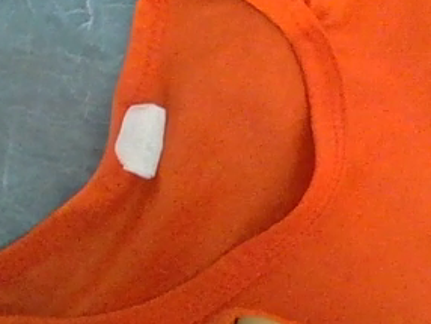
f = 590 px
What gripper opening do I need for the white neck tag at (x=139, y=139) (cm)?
1.6 centimeters

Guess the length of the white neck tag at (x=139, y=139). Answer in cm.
2.5 centimeters

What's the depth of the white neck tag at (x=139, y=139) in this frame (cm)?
21.2 centimeters

